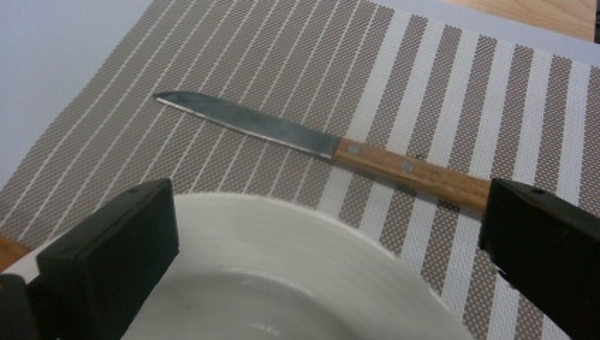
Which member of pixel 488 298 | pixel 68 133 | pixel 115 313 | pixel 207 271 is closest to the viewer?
pixel 115 313

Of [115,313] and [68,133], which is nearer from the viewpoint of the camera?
[115,313]

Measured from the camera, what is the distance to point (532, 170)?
0.17m

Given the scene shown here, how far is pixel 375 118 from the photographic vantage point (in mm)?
175

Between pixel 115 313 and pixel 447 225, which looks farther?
pixel 447 225

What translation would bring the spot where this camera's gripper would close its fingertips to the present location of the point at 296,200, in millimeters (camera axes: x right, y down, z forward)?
(-10, 9, 44)

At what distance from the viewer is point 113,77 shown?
183mm

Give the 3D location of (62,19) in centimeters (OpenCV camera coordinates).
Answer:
(-15.4, -9.8, 19.8)

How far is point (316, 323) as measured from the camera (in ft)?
0.38

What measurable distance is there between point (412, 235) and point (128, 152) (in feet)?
0.51

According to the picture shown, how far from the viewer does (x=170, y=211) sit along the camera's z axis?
0.08m

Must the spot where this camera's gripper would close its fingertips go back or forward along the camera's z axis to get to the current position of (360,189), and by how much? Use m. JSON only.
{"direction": "forward", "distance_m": 0.047}

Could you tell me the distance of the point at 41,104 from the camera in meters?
0.17

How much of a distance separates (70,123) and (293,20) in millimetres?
147

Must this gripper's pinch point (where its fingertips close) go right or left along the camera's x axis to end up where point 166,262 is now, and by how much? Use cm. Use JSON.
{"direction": "left", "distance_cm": 4.4}

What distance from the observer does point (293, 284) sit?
114 mm

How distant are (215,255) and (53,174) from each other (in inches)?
4.36

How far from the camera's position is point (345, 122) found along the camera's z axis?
0.17m

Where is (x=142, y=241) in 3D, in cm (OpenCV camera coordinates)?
(-3.6, 1.7, 7.1)

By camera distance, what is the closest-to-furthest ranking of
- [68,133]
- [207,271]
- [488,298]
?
1. [207,271]
2. [488,298]
3. [68,133]

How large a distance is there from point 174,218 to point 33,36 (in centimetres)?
19.6

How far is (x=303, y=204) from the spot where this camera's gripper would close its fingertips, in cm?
4.5

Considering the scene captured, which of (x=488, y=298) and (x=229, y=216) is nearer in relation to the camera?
(x=229, y=216)

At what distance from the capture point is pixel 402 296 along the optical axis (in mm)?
108

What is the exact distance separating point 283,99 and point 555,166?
6.05 inches

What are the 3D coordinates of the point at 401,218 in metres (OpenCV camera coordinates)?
(0.051, 0.025, 0.154)

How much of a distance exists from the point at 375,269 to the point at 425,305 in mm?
20
